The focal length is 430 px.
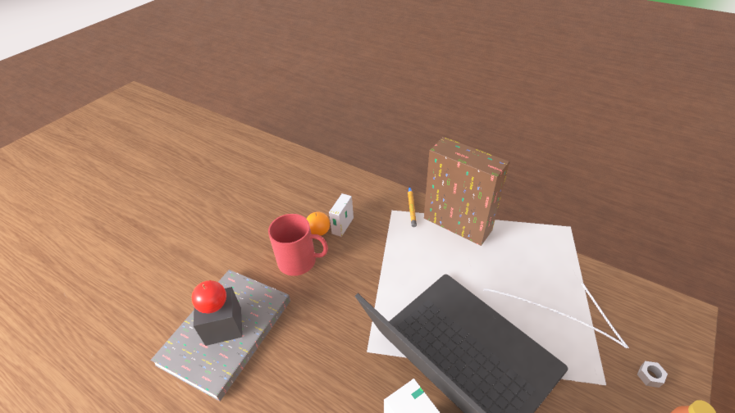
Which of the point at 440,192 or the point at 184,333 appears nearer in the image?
the point at 184,333

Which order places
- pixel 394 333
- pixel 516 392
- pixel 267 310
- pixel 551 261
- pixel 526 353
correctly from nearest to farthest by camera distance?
pixel 394 333, pixel 516 392, pixel 526 353, pixel 267 310, pixel 551 261

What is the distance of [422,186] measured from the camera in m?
2.391

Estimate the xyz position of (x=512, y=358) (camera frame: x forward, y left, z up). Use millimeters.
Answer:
(830, -278, -292)

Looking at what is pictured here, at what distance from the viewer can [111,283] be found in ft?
3.298

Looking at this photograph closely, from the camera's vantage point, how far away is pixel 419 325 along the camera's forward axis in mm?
886

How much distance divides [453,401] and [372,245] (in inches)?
15.98

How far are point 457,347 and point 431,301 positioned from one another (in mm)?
114

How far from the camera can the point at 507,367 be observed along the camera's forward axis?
0.817 metres

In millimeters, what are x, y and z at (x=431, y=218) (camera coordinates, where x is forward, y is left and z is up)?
(1097, -163, -30)

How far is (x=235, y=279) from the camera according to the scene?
0.973 m

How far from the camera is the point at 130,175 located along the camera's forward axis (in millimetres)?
1285

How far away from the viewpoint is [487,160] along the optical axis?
3.052ft

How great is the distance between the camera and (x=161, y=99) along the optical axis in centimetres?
159.4

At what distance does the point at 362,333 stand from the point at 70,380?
1.890ft

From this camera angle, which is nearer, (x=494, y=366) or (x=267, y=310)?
(x=494, y=366)

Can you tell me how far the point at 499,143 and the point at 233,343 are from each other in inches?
85.82
